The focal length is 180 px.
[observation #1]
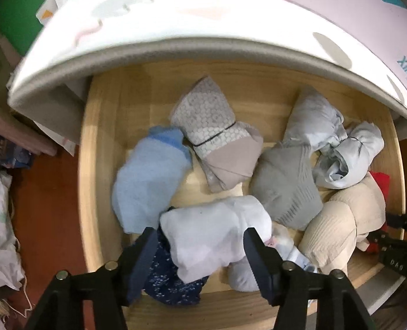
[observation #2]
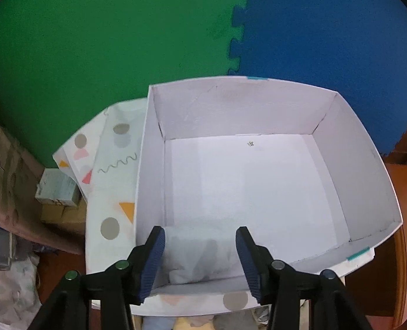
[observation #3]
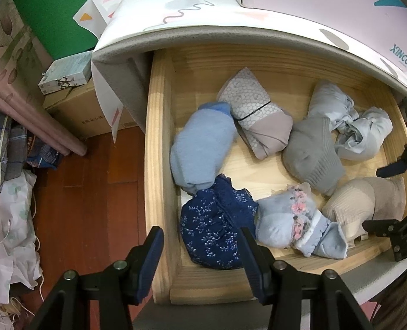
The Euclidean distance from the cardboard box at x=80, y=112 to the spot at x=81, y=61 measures 6.2 in.
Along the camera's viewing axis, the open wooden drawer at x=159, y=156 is 5.5 in out.
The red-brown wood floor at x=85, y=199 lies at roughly 20.3 in from the camera.
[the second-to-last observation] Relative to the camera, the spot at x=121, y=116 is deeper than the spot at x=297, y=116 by 2.1 in.
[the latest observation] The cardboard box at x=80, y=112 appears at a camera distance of 16.5 in.
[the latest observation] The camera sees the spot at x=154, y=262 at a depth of 3.3 in.
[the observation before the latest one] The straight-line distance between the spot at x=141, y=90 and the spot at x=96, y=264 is 13.7 in.
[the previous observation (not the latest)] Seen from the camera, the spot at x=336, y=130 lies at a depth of 9.2 in.
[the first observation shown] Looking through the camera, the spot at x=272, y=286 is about 2.4 in away.
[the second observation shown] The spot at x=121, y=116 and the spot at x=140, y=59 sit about 4.9 in from each other.
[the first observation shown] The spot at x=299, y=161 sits 6.3 in from the camera.
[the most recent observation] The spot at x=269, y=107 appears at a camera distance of 7.2 in.
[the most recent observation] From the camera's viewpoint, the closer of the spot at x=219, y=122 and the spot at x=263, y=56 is the spot at x=219, y=122.
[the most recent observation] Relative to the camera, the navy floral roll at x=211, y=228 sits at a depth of 6.3 in.
